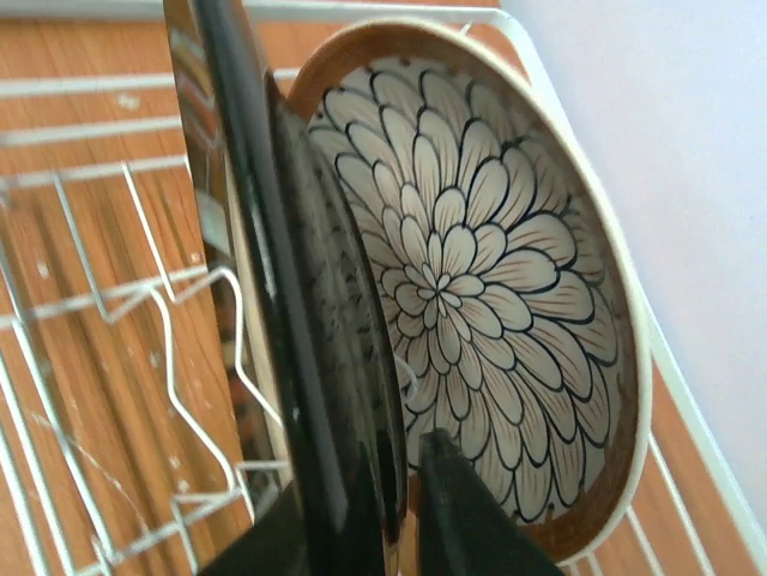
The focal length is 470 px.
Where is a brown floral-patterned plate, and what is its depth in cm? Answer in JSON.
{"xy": [496, 251], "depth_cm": 15.9}
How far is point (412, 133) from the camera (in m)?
0.170
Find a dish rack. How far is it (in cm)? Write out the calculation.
Location: (158, 291)
Edges: (110, 164), (153, 545)
Apparent size = sqrt((153 - 110)^2 + (545 - 164)^2) = 383 px
Physical size ≈ 19.6 cm
Depth = focal length * physical size / apparent size = 470 * 19.6 / 383 = 24.1 cm
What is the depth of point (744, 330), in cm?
39.7
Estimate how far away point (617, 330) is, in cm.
11.4
